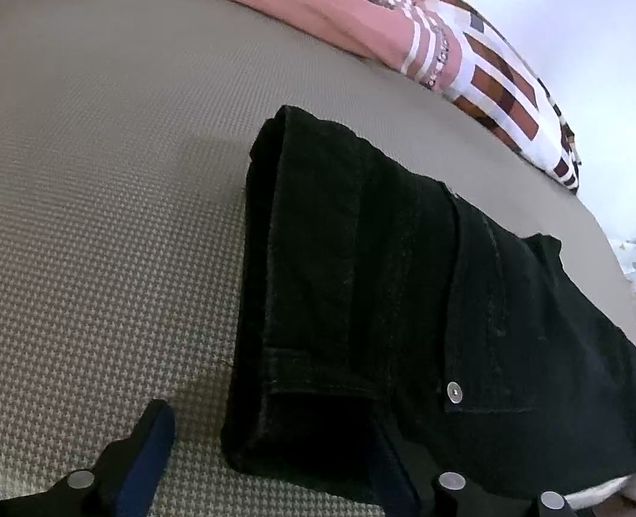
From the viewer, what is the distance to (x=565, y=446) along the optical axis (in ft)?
0.62

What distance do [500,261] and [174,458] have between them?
212 mm

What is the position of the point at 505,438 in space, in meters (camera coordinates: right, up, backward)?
(0.103, -0.089, -0.159)

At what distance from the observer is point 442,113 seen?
17.84 inches

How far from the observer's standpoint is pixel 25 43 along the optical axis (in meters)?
0.20

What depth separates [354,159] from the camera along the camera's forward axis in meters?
0.16

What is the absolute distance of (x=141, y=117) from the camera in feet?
0.65

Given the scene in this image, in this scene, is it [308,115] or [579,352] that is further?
[579,352]

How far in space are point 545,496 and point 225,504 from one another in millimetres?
105

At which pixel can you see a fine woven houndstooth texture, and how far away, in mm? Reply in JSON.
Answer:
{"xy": [36, 242], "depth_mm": 126}

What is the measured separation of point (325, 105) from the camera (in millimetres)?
307

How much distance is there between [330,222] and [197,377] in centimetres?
7.8

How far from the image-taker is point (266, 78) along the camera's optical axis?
0.29 m

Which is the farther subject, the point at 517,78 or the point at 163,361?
the point at 517,78

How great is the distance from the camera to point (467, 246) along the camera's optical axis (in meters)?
0.20

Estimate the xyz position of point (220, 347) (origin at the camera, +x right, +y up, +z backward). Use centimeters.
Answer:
(-3.9, -3.6, -14.2)

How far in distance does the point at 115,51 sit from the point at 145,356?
0.835ft
